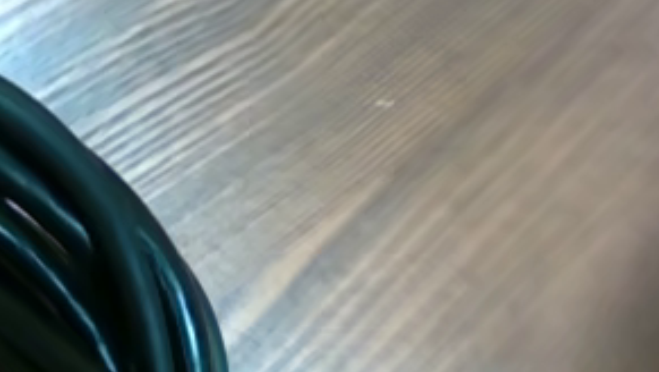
How far into the scene is the surface at x=164, y=94, counting from the camera in inches? around 9.5 inches
What's the length of the vector from the surface at x=589, y=241 to the surface at x=89, y=62 in inches? around 8.4 inches
Who is nearer to the camera, the surface at x=632, y=139 or the surface at x=159, y=300? the surface at x=159, y=300
